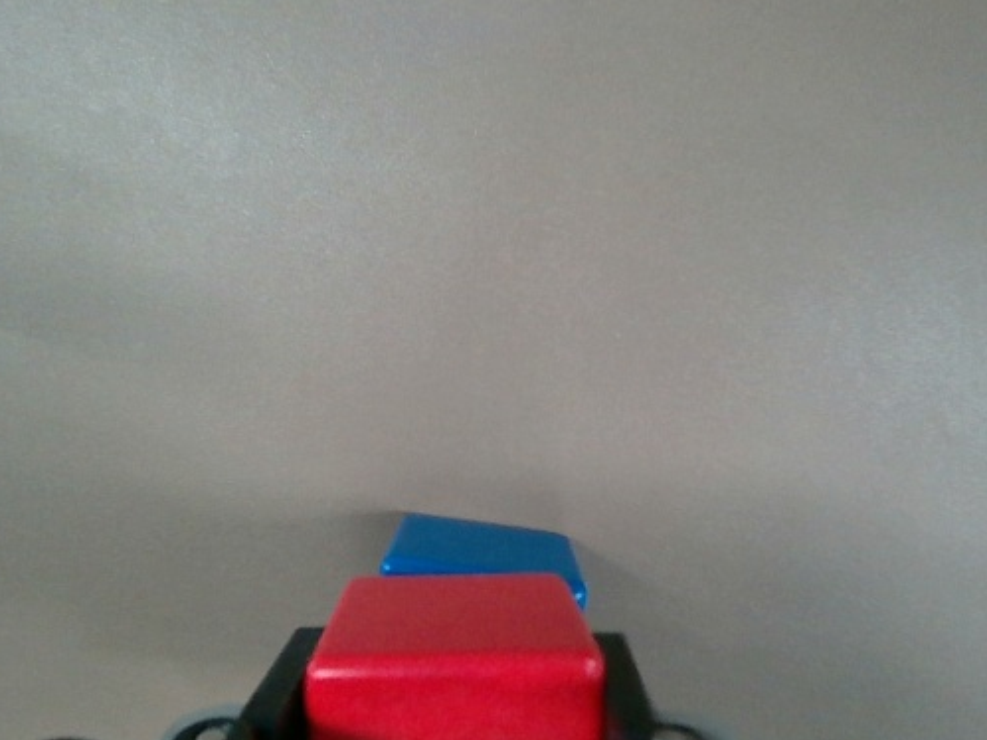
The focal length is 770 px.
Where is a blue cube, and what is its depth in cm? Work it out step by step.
Position in the image: (485, 556)
Endpoints: (392, 540), (581, 573)
Span in pixels = √((581 − 392)² + (573 − 540)²) = 192 px
True span ≈ 5.0 cm
Distance from the camera = focal length × true span / span in pixels = 770 × 5.0 / 192 = 20.1 cm
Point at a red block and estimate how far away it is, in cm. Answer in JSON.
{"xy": [455, 707], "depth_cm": 13.1}
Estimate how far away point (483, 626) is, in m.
0.14
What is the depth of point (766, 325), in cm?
22.6
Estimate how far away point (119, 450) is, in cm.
22.1
